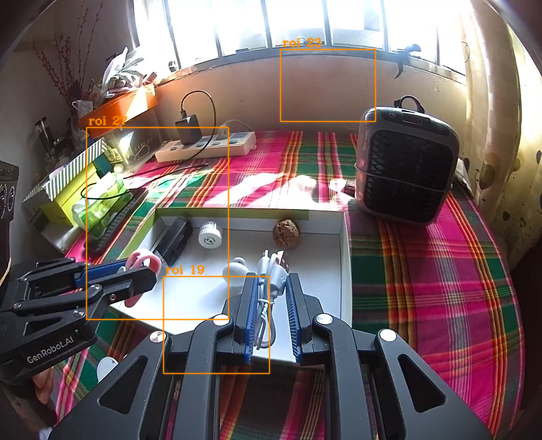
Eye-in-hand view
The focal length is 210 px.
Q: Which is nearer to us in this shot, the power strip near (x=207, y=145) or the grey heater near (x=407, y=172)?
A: grey heater
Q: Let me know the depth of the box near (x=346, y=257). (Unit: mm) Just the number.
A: 175
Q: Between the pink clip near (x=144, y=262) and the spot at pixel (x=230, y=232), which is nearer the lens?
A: pink clip near (x=144, y=262)
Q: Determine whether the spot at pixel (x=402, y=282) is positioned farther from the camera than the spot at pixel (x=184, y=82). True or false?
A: false
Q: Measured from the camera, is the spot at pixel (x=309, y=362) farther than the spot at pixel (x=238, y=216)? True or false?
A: false
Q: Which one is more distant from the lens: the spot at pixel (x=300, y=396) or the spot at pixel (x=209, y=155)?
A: spot at pixel (x=209, y=155)
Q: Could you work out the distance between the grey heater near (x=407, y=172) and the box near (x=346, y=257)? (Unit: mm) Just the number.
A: 110
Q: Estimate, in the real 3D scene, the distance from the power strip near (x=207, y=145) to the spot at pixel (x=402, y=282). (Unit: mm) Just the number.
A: 417
